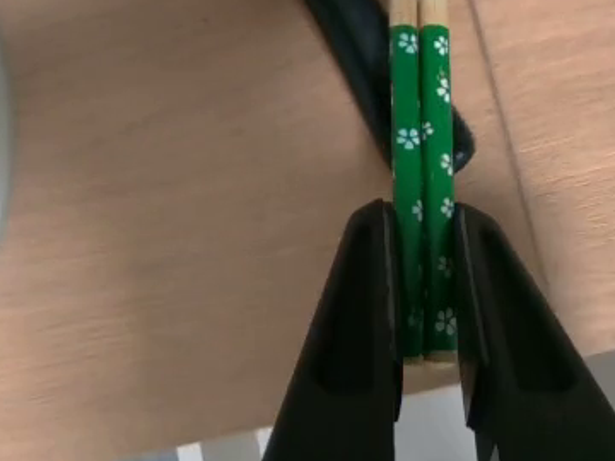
[INFO] depth to the spot at column 169, row 147: 6.5 in
[INFO] depth to the spot at column 289, row 267: 6.3 in
[INFO] depth to the black-handled utensil located at column 332, row 16: 5.7 in
[INFO] depth to the spot at column 460, row 135: 5.3 in
[INFO] depth to the spot at column 368, row 169: 6.1 in
[INFO] depth to the spot at column 598, row 320: 5.6 in
